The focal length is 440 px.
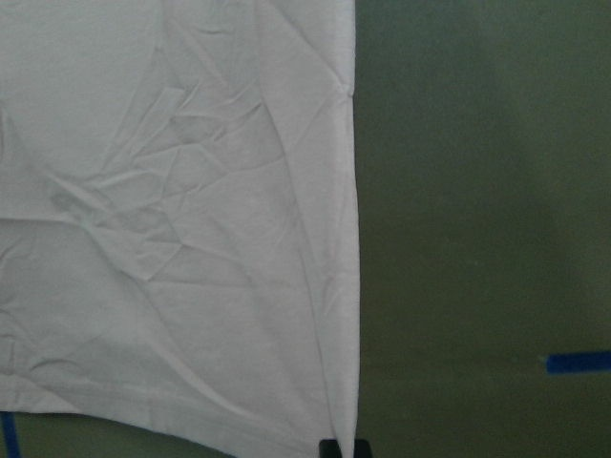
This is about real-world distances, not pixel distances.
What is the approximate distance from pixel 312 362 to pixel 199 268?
0.283 ft

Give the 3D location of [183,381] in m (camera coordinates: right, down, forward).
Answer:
(-0.075, 0.094, 0.269)

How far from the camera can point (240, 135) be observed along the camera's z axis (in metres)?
0.248

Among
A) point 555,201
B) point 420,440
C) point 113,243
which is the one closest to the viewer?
point 555,201

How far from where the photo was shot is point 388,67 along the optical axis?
230mm

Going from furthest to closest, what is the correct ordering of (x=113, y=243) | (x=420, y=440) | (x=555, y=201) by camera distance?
(x=113, y=243) → (x=420, y=440) → (x=555, y=201)

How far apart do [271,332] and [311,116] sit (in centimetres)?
12.1

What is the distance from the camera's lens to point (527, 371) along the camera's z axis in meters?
0.233

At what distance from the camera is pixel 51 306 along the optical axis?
11.36 inches

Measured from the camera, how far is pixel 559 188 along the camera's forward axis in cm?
22.1

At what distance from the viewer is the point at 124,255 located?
27.1cm

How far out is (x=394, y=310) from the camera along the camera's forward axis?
0.244m

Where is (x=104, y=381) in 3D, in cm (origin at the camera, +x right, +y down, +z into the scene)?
(-13.1, 9.9, 28.5)

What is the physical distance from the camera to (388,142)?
0.234 m

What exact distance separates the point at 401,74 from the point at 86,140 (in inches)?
7.45

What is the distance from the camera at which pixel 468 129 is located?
0.226 meters

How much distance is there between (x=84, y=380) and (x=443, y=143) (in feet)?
0.874

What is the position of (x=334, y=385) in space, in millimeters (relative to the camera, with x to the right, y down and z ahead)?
(12, 67, 186)

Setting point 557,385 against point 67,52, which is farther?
point 67,52

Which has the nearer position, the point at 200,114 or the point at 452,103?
the point at 452,103

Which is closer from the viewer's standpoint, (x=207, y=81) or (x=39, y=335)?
(x=207, y=81)

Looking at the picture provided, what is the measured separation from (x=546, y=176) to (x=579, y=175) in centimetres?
1.5
